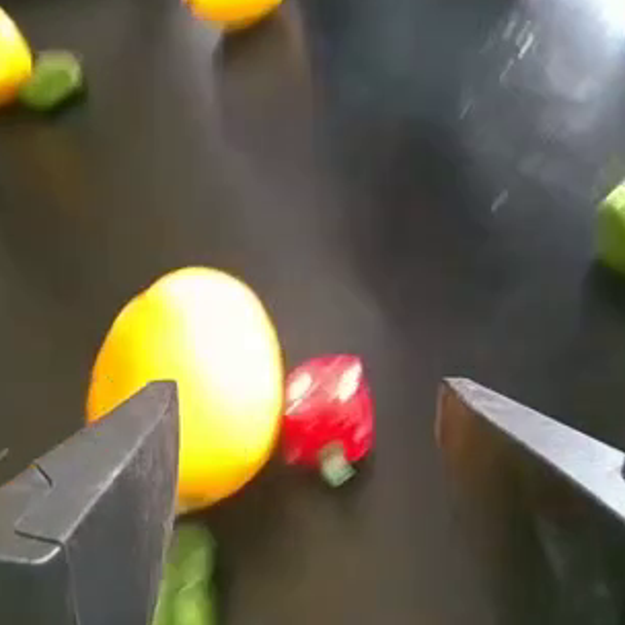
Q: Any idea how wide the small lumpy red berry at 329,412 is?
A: Around 2.9 cm.
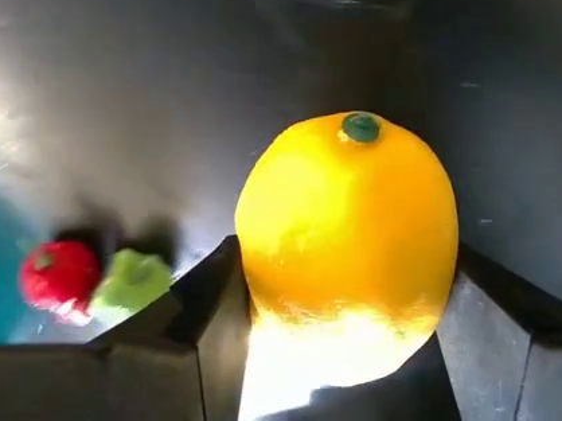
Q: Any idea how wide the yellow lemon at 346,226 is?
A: Around 4.3 cm.
